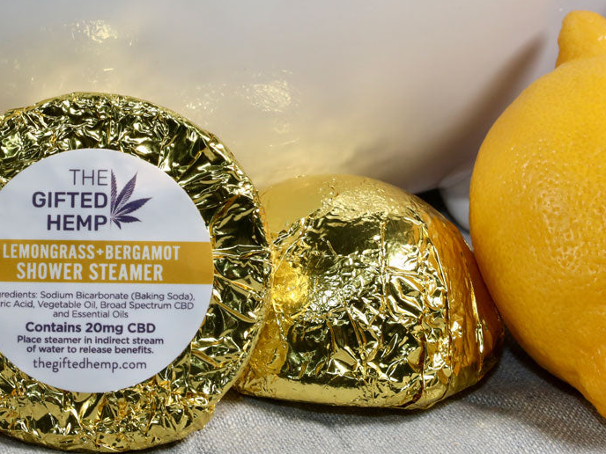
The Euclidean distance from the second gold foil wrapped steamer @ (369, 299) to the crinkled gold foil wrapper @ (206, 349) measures 4 cm.
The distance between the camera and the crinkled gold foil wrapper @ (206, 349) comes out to 27 cm.
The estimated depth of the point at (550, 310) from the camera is 27 cm.
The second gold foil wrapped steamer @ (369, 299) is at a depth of 28 cm.
